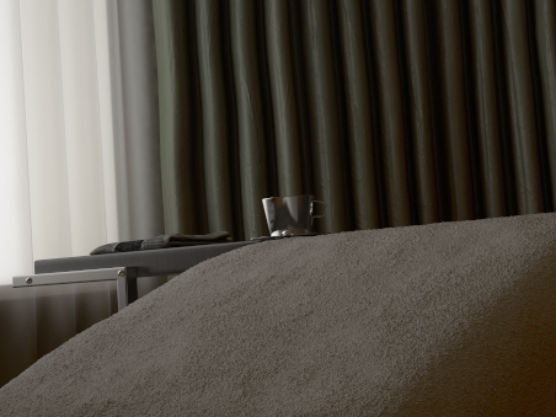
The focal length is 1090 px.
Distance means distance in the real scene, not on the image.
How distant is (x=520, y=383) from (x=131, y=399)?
1.21 feet

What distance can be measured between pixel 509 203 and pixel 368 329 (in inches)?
85.6

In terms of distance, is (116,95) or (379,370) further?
(116,95)

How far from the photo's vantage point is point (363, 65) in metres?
2.94

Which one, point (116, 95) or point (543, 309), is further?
point (116, 95)

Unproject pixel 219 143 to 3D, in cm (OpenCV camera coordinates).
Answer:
(-15, -18, 293)

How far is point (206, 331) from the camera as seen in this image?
113 centimetres

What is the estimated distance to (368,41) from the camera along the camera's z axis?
119 inches

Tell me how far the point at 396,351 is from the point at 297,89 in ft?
7.00

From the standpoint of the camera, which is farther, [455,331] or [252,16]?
[252,16]

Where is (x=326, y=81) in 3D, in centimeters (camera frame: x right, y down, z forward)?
(13, -34, 292)

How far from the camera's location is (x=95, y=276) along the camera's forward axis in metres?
1.90

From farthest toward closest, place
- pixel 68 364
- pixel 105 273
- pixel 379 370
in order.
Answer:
pixel 105 273 > pixel 68 364 > pixel 379 370

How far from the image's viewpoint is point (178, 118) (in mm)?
2939

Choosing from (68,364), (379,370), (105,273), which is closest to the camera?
(379,370)

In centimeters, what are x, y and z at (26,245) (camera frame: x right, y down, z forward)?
(-60, 9, 269)

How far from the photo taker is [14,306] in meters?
2.70

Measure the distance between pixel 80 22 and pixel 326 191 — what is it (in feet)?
2.56

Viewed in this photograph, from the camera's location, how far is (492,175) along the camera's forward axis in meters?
2.99

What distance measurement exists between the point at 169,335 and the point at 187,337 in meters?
0.03

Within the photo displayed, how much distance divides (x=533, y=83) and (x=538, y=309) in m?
2.22

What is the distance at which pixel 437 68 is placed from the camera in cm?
303

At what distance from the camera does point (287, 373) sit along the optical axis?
0.95 m
